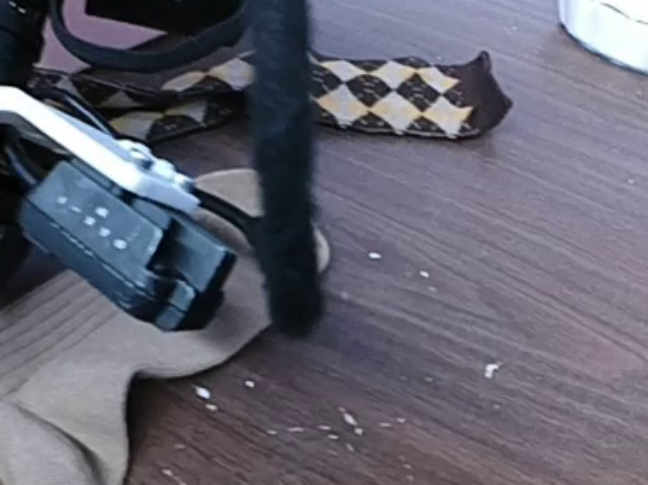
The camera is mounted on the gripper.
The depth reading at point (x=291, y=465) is 6.8 inches.
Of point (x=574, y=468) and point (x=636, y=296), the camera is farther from point (x=636, y=296).
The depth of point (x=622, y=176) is 11.6 inches.
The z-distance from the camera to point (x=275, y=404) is 7.4 inches.
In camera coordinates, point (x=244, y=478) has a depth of 6.6 inches.
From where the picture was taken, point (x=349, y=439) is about 7.1 inches away.
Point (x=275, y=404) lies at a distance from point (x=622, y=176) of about 9.0 inches.
